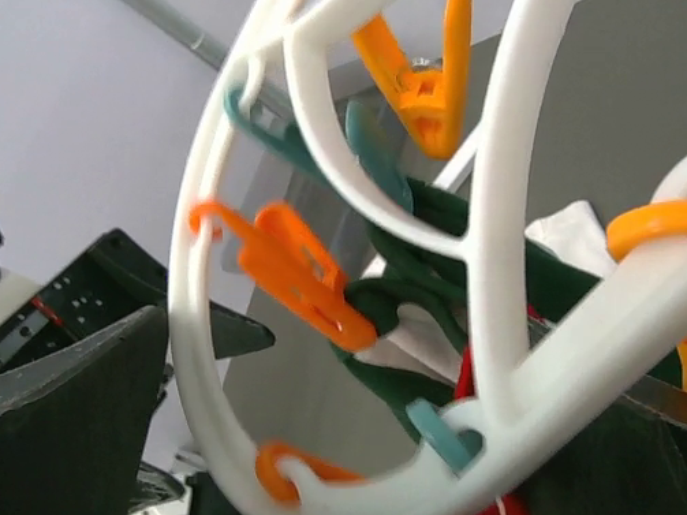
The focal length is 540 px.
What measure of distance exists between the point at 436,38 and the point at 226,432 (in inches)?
36.45

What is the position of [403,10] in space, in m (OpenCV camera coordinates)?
(0.101, -0.416, 0.886)

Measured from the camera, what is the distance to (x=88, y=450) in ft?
0.333

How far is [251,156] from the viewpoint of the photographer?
3.807 ft

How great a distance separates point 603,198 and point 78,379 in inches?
24.20

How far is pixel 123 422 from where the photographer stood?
0.386 ft

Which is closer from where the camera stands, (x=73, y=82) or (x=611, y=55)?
(x=611, y=55)

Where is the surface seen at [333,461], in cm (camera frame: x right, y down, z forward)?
(-1.3, 27.3, 72.5)

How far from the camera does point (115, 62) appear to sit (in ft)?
3.163

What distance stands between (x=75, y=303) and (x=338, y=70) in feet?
2.812

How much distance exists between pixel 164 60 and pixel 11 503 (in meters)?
1.084

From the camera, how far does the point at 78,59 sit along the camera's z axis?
36.29 inches

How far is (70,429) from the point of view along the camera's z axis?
9.4 centimetres

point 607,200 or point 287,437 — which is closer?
point 607,200

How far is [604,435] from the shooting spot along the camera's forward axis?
0.088 metres

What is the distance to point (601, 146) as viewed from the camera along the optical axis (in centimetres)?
62.9

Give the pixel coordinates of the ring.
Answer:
[507,361]

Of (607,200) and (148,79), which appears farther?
(148,79)
